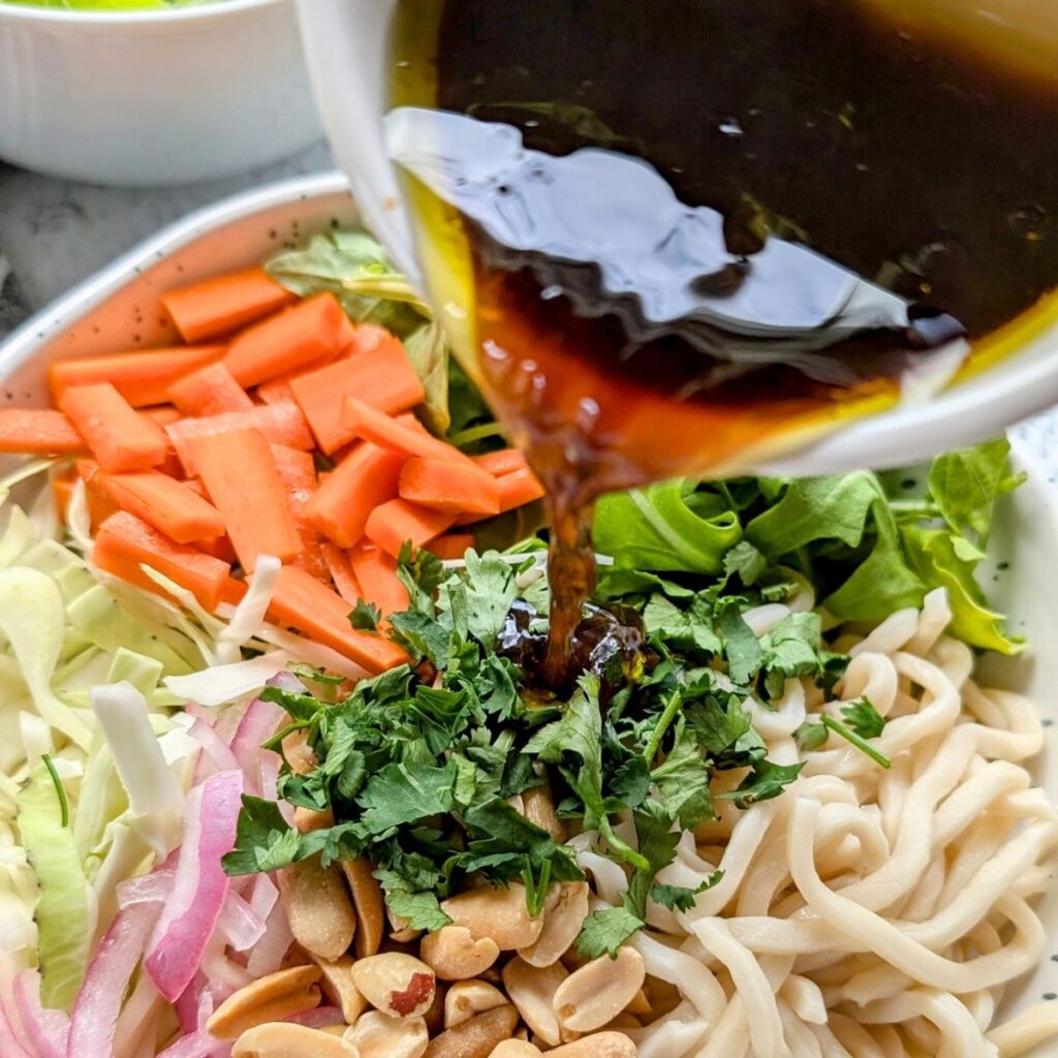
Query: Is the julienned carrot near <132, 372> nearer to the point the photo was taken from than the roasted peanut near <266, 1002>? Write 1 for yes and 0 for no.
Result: 0
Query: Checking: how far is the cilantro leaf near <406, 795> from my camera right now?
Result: 28.4 cm
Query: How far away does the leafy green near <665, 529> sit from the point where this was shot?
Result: 33.0 cm
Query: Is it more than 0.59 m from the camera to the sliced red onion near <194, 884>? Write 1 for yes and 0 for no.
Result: 0
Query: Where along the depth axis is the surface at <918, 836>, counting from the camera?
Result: 30.9 cm
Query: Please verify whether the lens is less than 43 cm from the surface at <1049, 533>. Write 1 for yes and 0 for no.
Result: 1
